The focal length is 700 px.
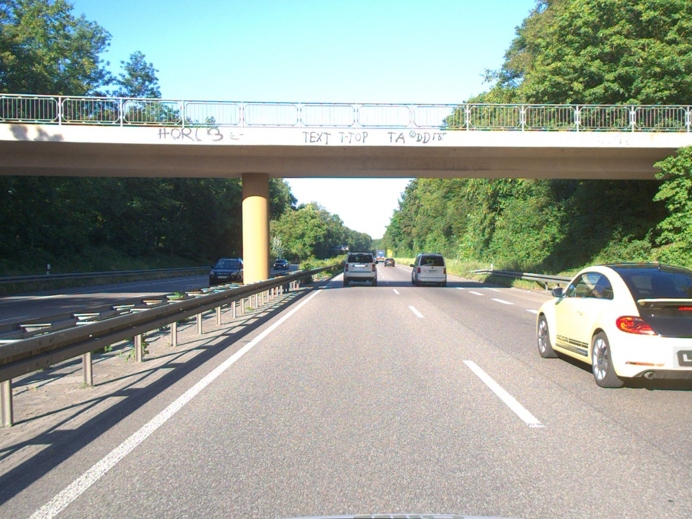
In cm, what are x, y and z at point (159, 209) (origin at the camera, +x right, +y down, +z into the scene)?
(-1964, -503, 7457)

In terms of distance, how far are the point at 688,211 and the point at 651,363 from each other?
20.3 m

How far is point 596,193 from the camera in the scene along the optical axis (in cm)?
3519

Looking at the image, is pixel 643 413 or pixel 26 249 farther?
pixel 26 249

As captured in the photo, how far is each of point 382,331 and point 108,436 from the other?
9.03 m

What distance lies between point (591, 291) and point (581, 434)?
3846 millimetres

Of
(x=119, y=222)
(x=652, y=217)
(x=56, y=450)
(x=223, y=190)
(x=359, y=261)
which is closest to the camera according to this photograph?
(x=56, y=450)

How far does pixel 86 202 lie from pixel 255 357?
48155 millimetres

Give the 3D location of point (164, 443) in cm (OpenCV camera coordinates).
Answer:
(-148, 144, 579)

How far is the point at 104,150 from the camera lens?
26252mm

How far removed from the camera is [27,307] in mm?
25855

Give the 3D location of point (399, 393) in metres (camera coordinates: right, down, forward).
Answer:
(0.62, 1.47, 8.03)

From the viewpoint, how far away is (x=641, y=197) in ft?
115

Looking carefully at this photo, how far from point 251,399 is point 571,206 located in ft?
107

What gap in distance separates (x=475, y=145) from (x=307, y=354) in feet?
55.3

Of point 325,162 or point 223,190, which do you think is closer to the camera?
point 325,162

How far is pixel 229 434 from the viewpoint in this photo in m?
6.18

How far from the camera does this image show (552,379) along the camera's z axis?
9.03 meters

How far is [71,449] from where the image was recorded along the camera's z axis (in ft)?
18.4

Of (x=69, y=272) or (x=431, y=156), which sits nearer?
(x=431, y=156)

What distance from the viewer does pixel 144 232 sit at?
65276 millimetres

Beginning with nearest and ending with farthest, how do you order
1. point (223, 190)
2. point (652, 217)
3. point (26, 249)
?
point (652, 217)
point (26, 249)
point (223, 190)

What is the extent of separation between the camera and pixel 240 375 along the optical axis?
911cm
